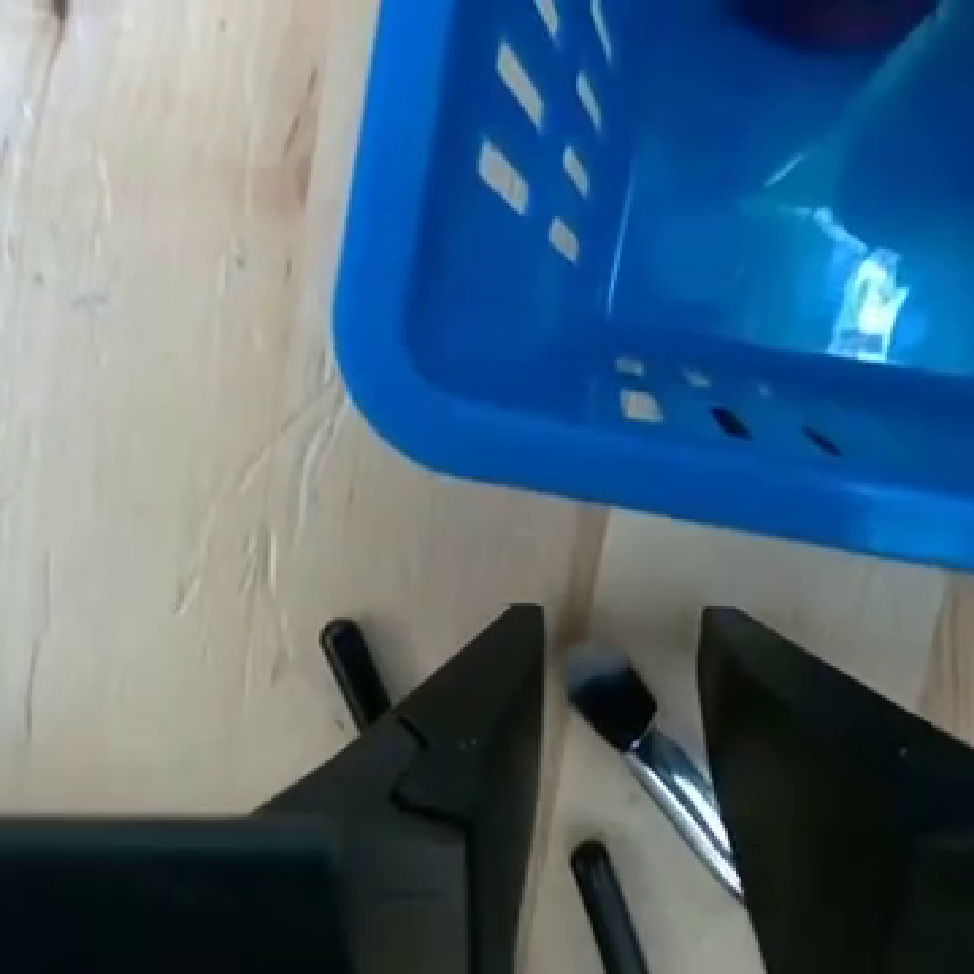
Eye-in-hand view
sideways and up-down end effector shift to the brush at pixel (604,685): left by 0.1 inches, then down by 0.3 inches
